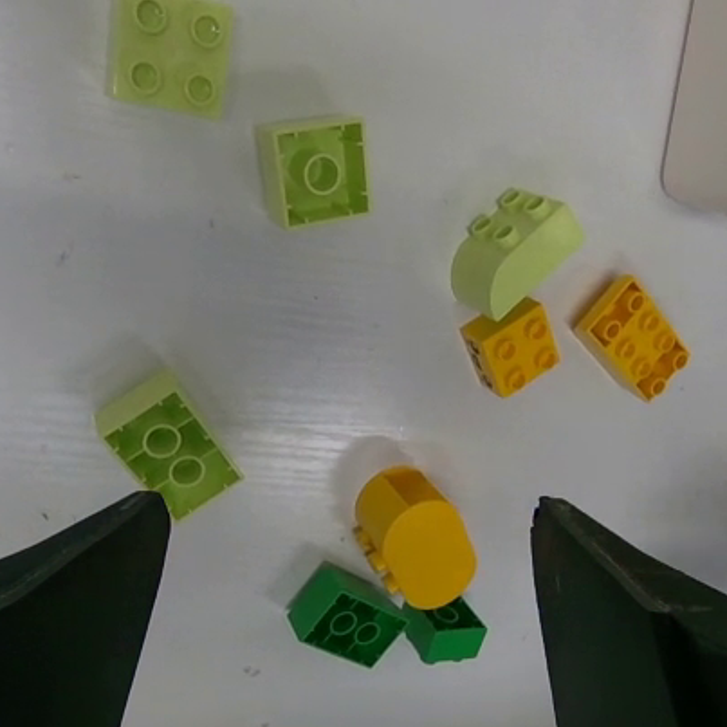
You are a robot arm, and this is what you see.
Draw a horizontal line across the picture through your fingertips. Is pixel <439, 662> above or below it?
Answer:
below
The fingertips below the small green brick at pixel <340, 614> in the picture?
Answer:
no
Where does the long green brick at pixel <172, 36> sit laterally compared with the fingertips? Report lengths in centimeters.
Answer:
left by 5.1
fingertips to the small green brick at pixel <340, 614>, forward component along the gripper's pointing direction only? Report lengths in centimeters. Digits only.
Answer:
5.9
